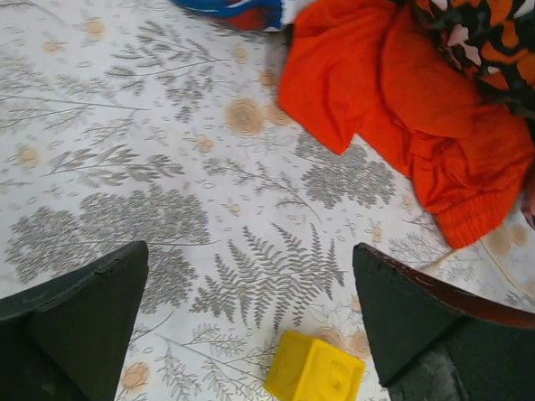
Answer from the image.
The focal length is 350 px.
Query: Measure the gap from the fingertips to the yellow block at (314,377).
Result: ~6.9 inches
